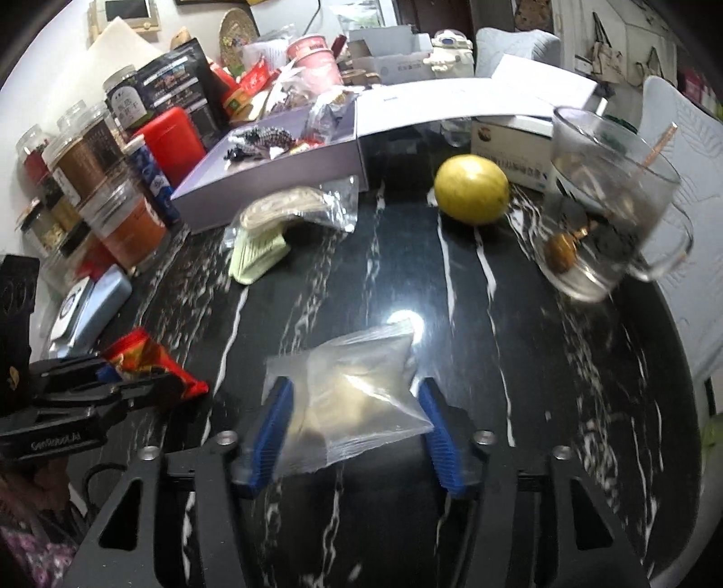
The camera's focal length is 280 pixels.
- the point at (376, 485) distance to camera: 118 mm.
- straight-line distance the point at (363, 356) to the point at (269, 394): 45 mm.
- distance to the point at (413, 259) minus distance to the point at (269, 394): 93 mm.
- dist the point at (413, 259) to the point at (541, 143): 171 mm.
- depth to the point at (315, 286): 201 mm.
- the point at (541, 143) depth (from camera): 176 mm.
